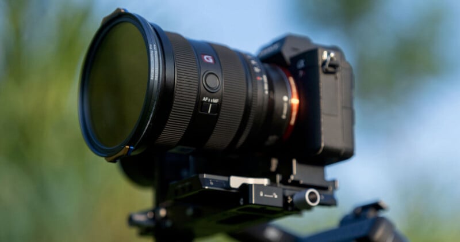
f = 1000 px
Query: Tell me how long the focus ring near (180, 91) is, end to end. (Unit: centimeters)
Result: 7 cm
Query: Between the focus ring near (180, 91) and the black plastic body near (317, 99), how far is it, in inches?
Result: 4 in
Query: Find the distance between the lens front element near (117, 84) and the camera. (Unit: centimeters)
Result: 69 cm
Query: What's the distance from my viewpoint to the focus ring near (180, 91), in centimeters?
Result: 65 cm
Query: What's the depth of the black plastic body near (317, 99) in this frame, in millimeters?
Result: 707 mm
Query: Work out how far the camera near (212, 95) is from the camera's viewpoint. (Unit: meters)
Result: 0.67 m
